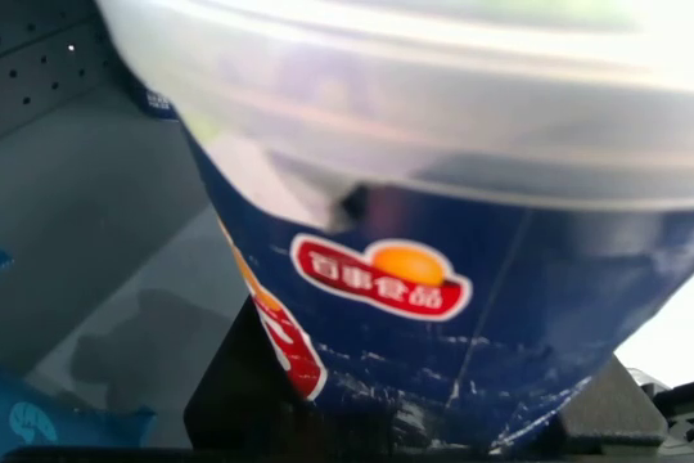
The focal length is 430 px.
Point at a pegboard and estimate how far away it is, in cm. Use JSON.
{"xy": [9, 89], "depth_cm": 31.0}
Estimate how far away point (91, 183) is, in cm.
31.7
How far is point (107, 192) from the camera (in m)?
0.32
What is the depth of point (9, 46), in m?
0.30
